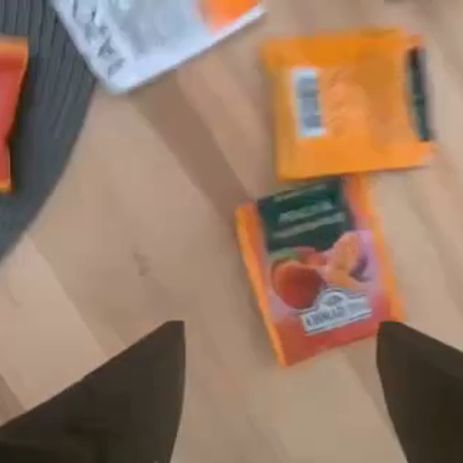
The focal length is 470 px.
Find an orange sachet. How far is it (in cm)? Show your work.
Pixel: (353, 127)
Edge pixels: (275, 111), (425, 95)
Apparent size = √((425 - 275)² + (111 - 95)²) = 151 px
True size ≈ 7.1 cm
Distance from the camera = focal length · true size / apparent size = 470 · 7.1 / 151 = 22.1 cm
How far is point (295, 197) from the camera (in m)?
0.210
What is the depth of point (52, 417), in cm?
6.1
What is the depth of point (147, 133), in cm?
20.6
